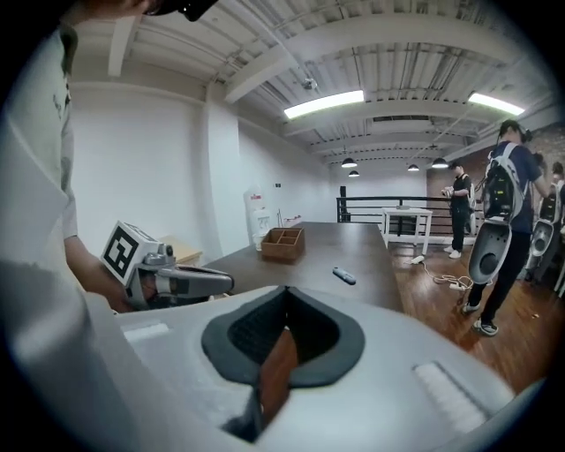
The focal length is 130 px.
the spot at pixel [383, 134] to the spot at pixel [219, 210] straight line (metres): 4.81
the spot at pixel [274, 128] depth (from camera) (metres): 2.67
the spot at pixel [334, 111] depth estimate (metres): 2.24
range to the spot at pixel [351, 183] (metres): 5.43
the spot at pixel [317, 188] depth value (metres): 4.82
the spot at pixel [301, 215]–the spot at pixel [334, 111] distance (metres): 2.78
